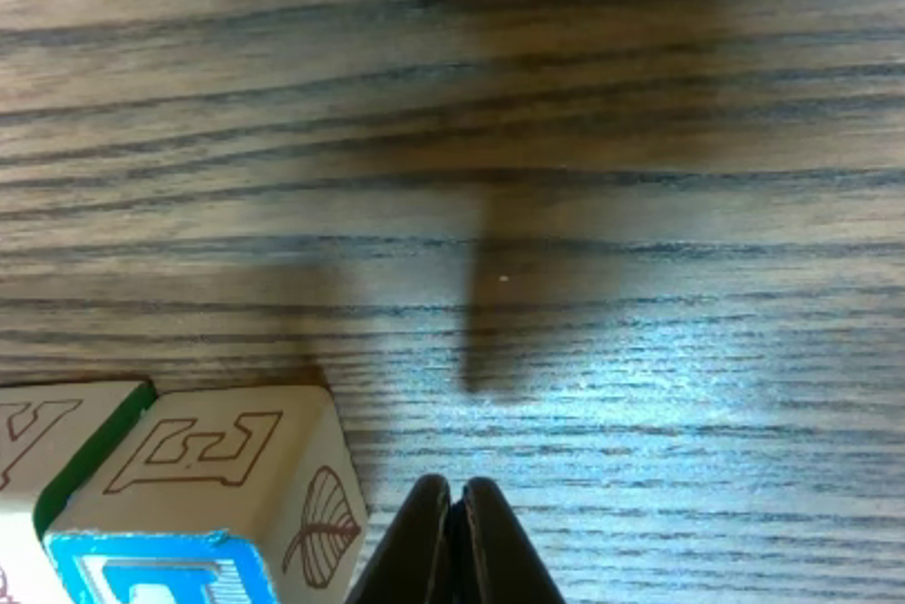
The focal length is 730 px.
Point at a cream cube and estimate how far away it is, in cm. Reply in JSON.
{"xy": [203, 540], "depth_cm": 8.6}
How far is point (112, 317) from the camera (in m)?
0.112
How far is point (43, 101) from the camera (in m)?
0.098
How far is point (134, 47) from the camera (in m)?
0.093
